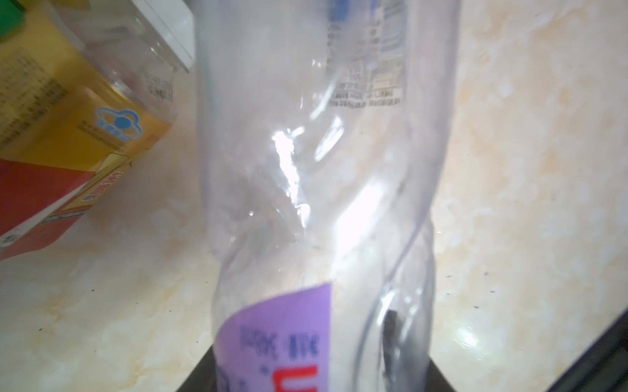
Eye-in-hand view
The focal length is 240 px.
Out of the spot at pixel (204, 306) and the spot at pixel (569, 116), which one is the farther away? spot at pixel (569, 116)
Need the farther of the spot at pixel (190, 276) and the spot at pixel (115, 46) from the camera. spot at pixel (190, 276)
Tell me the depth offset from the spot at pixel (28, 315) to the spot at pixel (486, 383). Report lengths in cm. No need to be exact. Number only. 6
Please give distance of the spot at pixel (190, 276) from the spot at pixel (115, 46). Report lengths in cm. No need to be exact. Number only. 12
Is the spot at pixel (60, 331) at less than 6 centimetres from the camera? Reply YES or NO. NO.
